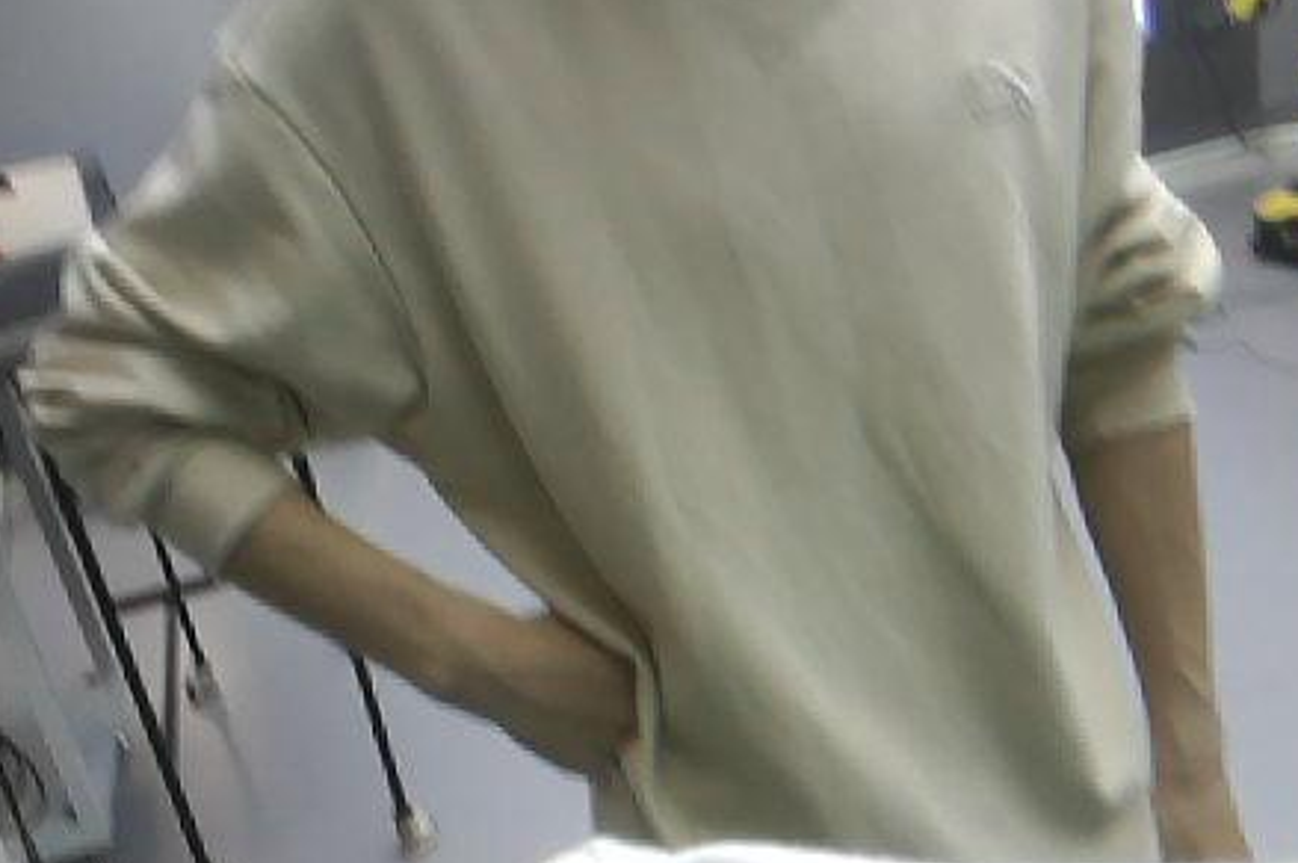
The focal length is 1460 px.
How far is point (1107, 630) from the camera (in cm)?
87.5
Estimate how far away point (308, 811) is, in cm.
308.8
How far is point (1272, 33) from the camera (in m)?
4.57
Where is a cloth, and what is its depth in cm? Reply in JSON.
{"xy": [737, 294], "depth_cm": 69.0}
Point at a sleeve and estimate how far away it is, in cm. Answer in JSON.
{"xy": [232, 329], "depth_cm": 69.9}
